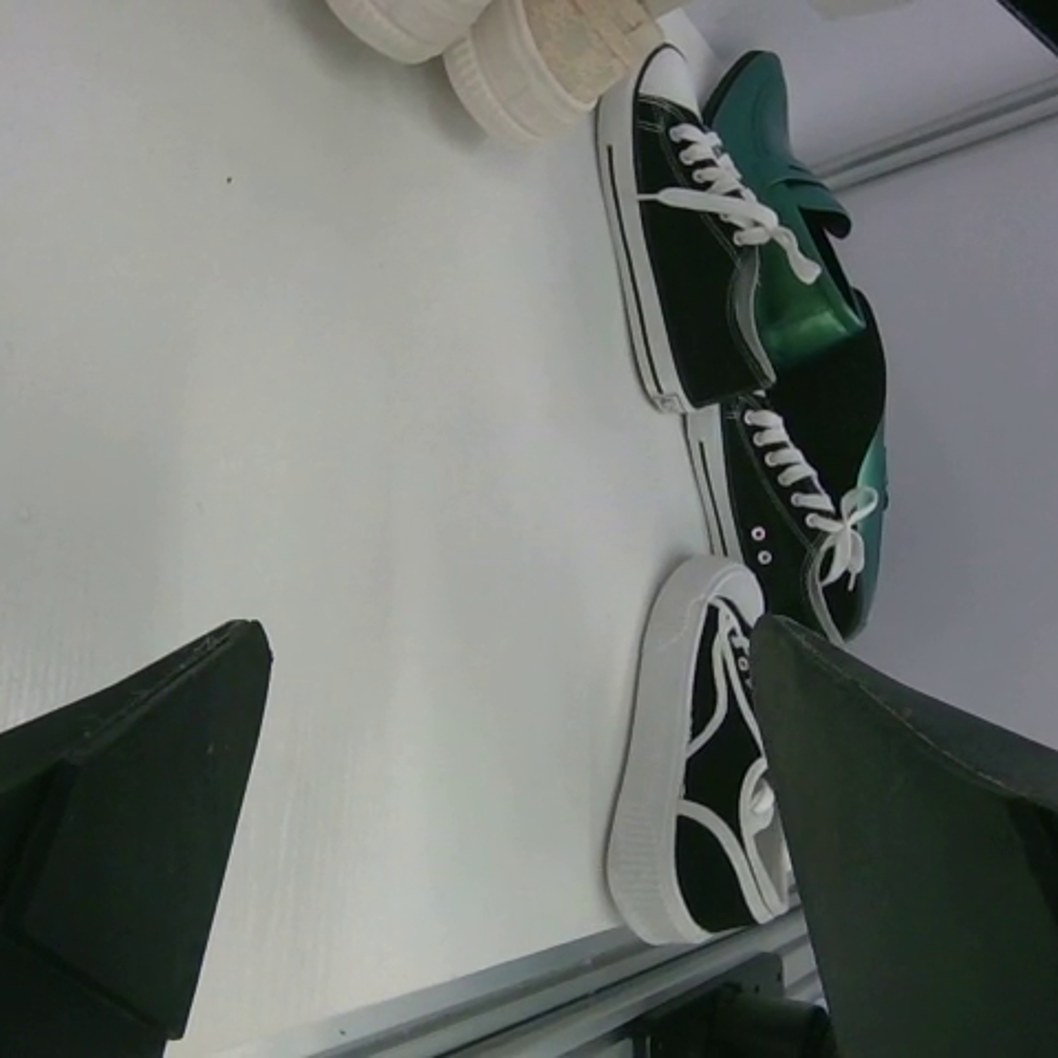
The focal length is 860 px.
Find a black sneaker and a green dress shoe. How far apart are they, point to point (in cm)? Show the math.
Black sneaker: pixel (697, 858), depth ≈ 44.6 cm
Green dress shoe: pixel (805, 318), depth ≈ 64.1 cm
Offset across the image ≈ 35.2 cm
Depth offset = 64.1 - 44.6 = 19.5 cm
Distance = √(offset across the image² + depth offset²) = √(35.2² + 19.5²) = 40.2 cm
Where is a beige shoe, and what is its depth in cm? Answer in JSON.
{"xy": [536, 65], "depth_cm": 38.9}
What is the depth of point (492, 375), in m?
0.45
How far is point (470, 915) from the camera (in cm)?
38.4
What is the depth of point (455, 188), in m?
0.44
